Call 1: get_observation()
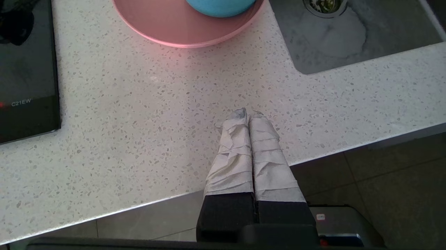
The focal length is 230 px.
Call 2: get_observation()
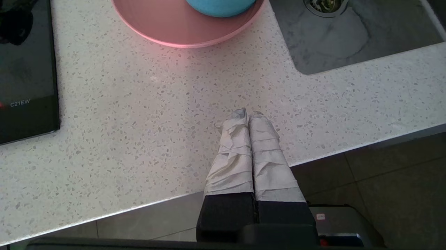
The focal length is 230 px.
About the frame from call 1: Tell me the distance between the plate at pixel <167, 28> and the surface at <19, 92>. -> about 198 mm
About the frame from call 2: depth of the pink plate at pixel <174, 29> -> about 291 mm
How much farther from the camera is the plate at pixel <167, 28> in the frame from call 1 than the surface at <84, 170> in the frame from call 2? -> 42 mm
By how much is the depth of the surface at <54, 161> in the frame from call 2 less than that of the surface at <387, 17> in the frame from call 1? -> 44 mm
